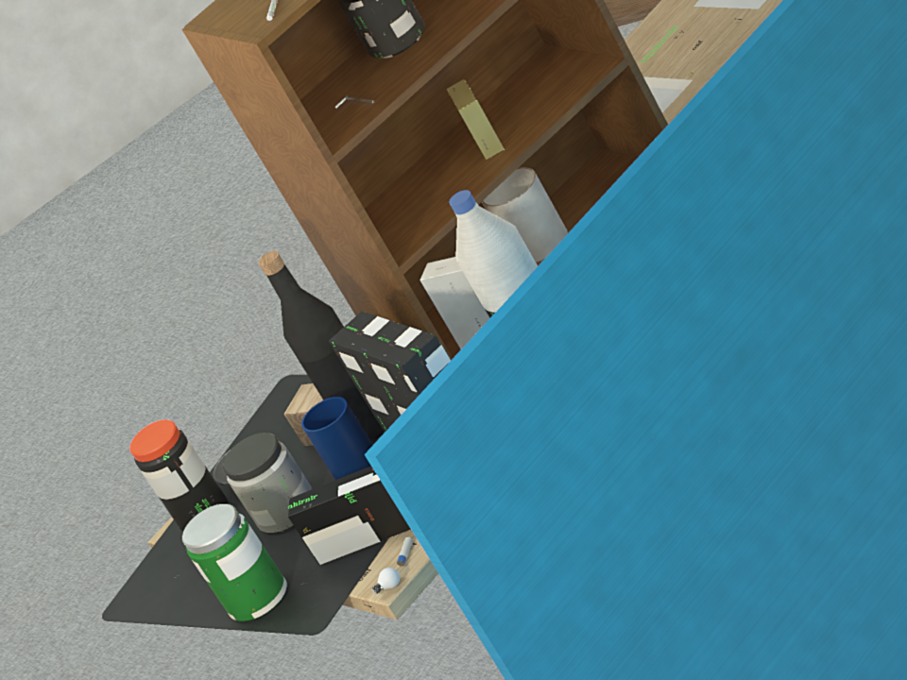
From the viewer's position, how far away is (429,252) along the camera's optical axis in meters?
4.412

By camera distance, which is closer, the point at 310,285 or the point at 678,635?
the point at 678,635

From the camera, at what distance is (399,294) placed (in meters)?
4.189

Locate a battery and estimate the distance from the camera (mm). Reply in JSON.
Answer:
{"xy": [404, 552], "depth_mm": 3998}

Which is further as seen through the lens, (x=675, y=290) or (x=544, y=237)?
(x=544, y=237)

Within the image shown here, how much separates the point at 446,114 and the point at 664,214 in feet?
1.875

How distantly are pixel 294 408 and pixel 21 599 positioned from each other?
2.063 meters

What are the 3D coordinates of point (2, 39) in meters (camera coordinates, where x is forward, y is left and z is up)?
(7.397, 1.064, 0.709)

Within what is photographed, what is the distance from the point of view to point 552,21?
4404 mm

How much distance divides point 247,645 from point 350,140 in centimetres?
185.3

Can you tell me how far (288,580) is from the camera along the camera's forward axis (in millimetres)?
4083

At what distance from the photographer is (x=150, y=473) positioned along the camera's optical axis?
165.90 inches

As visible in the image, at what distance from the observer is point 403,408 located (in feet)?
13.277

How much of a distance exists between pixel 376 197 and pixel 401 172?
0.052 meters

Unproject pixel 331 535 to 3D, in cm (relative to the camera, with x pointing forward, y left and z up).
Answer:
(405.0, 15.8, -25.3)

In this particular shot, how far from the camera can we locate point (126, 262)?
713.9cm

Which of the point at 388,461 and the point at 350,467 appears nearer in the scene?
the point at 388,461

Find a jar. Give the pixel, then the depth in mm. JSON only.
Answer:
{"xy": [175, 471], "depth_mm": 4211}

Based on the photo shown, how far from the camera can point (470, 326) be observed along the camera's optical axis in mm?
4173
